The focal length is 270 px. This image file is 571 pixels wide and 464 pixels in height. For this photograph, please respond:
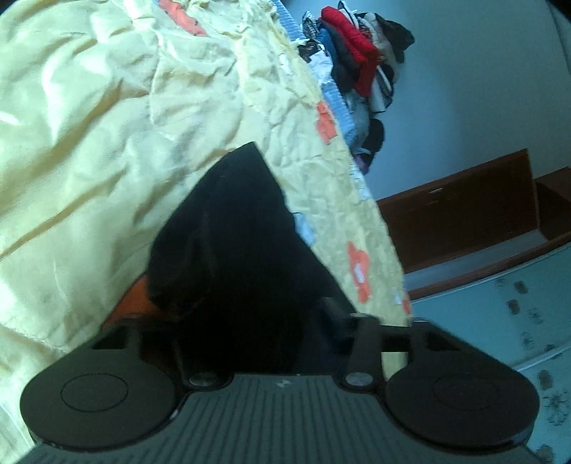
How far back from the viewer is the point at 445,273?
2.382 metres

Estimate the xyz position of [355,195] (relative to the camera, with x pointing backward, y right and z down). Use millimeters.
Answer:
(-547, 155, -95)

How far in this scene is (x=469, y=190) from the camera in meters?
2.045

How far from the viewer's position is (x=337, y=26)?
1331mm

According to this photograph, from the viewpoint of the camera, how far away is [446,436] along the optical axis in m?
0.037

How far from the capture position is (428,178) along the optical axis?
2.183 meters

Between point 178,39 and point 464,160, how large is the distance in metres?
2.606

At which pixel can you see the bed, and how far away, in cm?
(89, 125), 10.0 cm

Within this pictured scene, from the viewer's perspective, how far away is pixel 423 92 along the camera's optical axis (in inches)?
72.55

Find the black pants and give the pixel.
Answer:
[235, 221]

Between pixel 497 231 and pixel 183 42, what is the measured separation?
2946mm

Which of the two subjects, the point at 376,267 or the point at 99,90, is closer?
the point at 99,90

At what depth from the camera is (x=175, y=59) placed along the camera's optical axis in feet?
0.544

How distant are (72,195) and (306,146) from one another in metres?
0.326

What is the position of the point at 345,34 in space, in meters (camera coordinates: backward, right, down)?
(-1.315, 0.409, -1.347)

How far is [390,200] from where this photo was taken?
2.378 m

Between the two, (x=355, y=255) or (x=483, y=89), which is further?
(x=483, y=89)

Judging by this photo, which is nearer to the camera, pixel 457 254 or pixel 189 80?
pixel 189 80

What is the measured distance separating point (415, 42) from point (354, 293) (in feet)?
8.075
